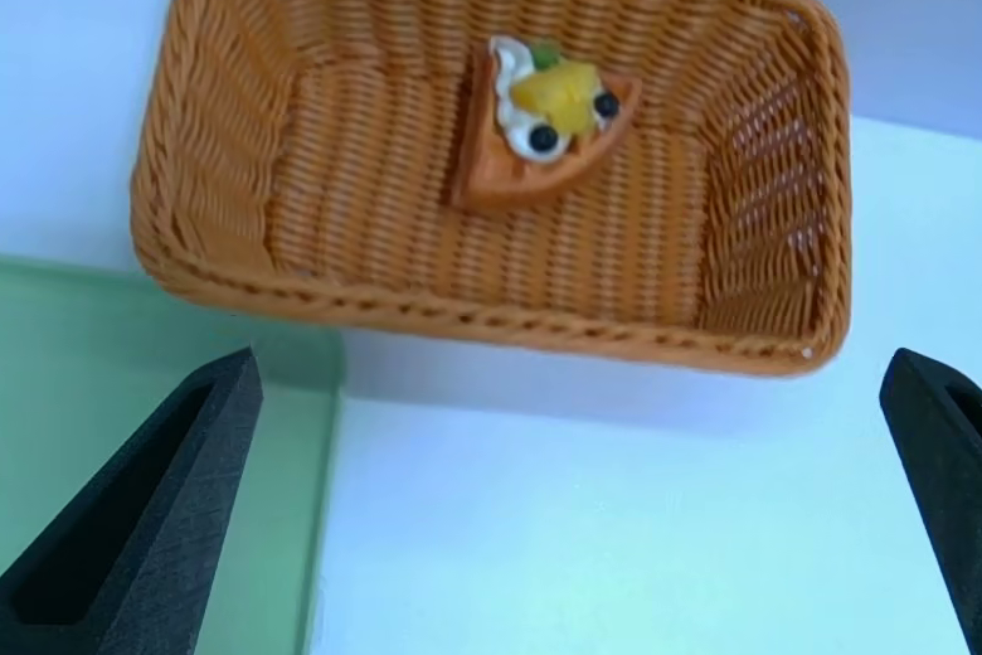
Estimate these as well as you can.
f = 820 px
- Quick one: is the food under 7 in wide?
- Yes.
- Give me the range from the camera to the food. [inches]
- 14.6 in.
